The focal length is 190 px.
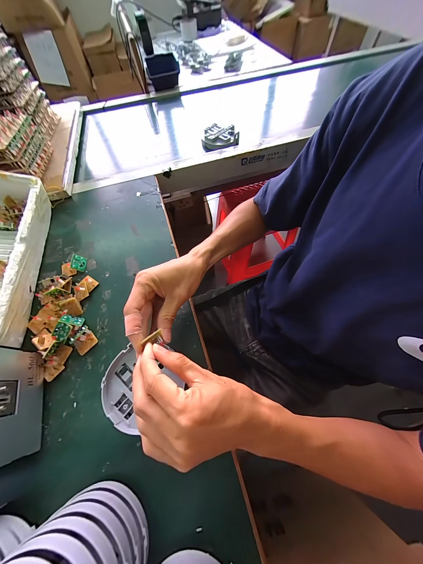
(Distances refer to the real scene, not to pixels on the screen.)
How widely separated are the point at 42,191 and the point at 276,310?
52.6 centimetres

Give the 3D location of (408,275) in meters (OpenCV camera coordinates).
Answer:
(0.185, -0.006, 0.175)

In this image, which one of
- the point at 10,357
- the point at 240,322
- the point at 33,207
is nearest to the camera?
the point at 10,357

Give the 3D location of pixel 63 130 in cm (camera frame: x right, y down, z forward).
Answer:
(-43.0, -44.1, 54.0)

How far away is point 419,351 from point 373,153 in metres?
0.205

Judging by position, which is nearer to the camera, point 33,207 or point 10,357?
point 10,357

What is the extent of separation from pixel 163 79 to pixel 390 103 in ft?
2.705

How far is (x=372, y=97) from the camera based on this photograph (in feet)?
0.591

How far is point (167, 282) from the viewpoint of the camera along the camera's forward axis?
23.2 centimetres

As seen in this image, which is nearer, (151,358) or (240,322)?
(151,358)

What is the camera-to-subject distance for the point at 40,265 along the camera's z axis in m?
0.350

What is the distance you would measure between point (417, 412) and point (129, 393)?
42.5 centimetres

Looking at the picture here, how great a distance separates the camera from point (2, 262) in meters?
0.316

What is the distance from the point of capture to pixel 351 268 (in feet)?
0.730

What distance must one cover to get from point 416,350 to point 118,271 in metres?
0.426

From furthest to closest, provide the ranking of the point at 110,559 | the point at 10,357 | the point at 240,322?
1. the point at 240,322
2. the point at 10,357
3. the point at 110,559

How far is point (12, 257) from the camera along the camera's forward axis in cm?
28.3

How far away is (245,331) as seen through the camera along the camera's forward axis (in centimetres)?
49.3

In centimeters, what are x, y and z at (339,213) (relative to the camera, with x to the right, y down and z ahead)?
(15.2, -8.2, 22.1)

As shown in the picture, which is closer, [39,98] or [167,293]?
[167,293]

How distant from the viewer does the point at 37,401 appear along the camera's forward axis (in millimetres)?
255

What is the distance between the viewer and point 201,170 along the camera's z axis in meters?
0.495
